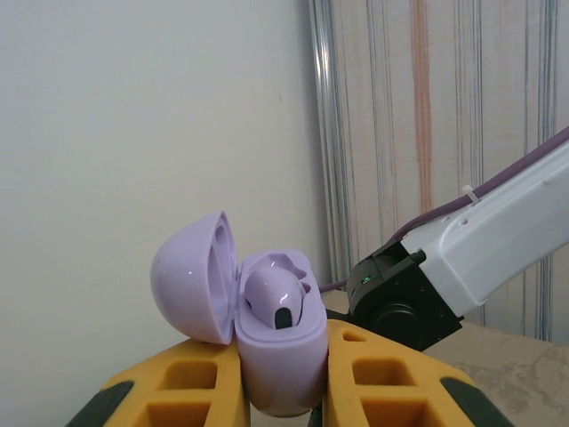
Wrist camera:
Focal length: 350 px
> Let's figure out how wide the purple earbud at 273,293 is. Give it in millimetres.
14 millimetres
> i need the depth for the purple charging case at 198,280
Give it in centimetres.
7 centimetres
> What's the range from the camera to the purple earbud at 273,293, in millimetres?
74 millimetres
